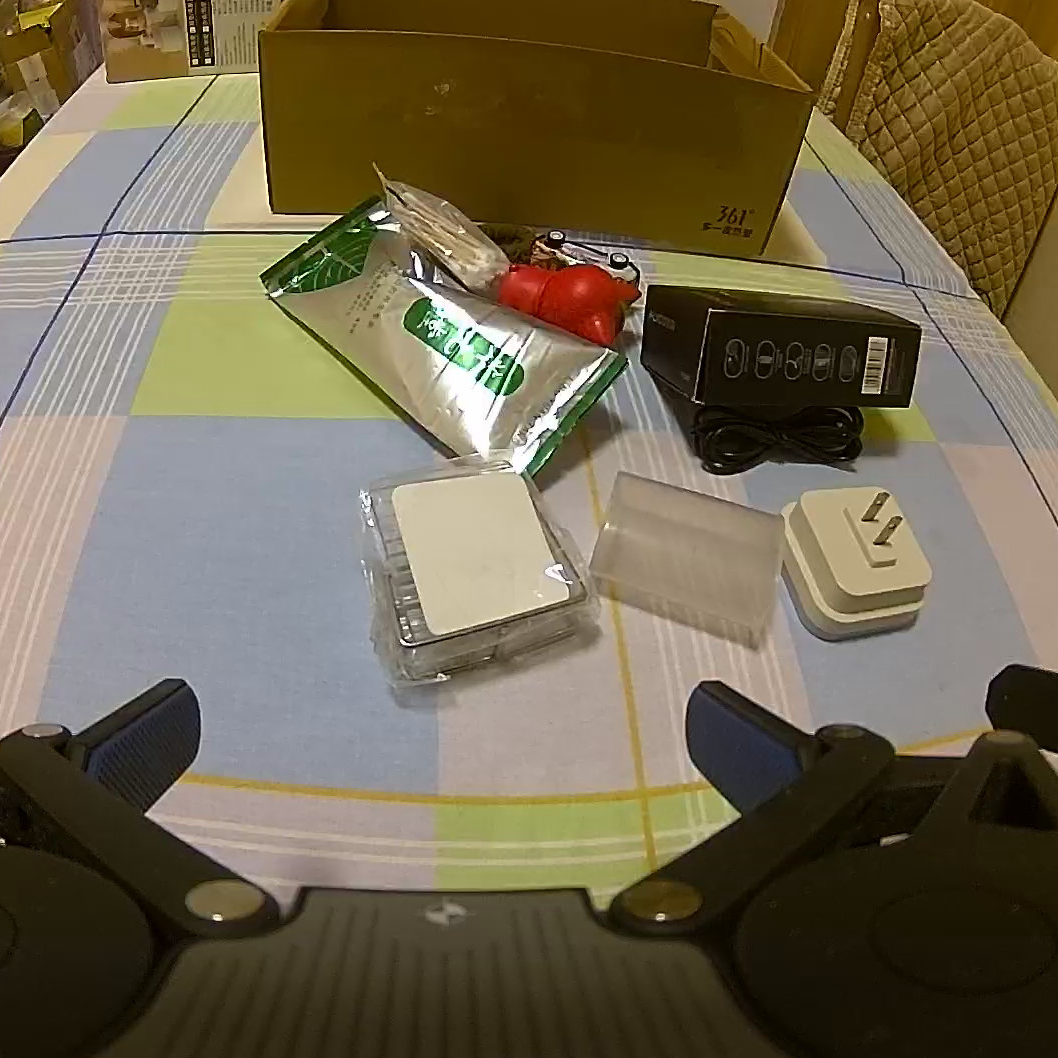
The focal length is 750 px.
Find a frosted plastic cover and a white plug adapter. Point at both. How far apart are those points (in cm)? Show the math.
Frosted plastic cover: at (686, 553), depth ≈ 28.6 cm
White plug adapter: at (856, 558), depth ≈ 26.9 cm
Gap in the image plane ≈ 7.0 cm
Depth gap = 28.6 - 26.9 = 1.7 cm
Distance = sqrt(gap in the image plane^2 + depth gap^2) = sqrt(7.0^2 + 1.7^2) = 7.2 cm
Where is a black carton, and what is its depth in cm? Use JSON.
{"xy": [796, 358], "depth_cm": 30.5}
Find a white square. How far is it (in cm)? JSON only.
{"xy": [481, 568], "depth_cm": 25.0}
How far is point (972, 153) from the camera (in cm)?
71.4
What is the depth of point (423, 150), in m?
0.41
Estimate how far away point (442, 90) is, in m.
0.38
